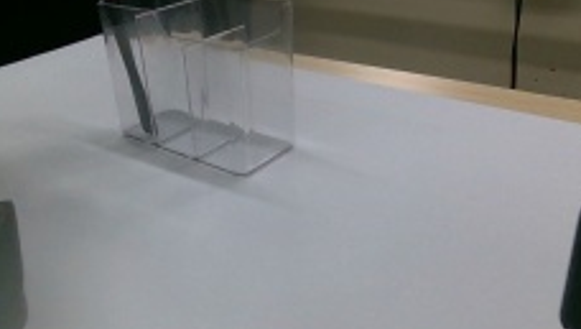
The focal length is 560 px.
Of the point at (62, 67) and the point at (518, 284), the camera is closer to the point at (518, 284).
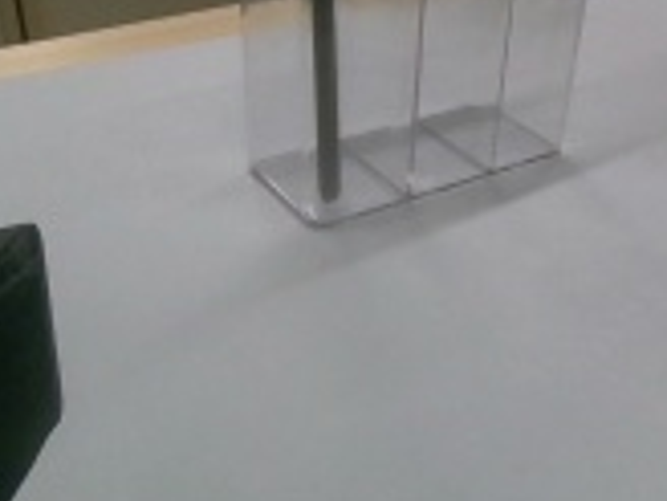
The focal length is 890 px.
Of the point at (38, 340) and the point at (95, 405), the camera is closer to the point at (38, 340).
